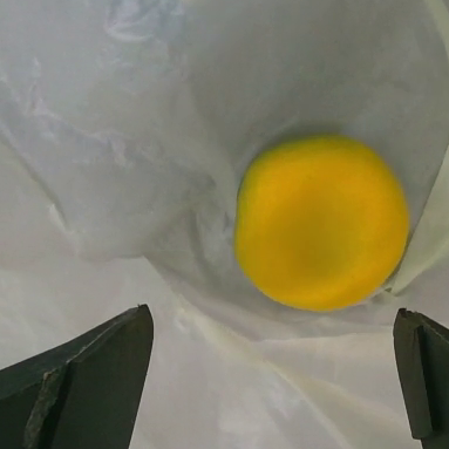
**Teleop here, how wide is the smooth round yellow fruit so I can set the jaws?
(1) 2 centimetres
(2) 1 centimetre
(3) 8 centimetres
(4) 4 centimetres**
3

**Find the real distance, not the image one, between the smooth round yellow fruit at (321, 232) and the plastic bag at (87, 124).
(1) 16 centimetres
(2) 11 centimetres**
2

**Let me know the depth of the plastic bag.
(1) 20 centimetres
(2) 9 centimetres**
1

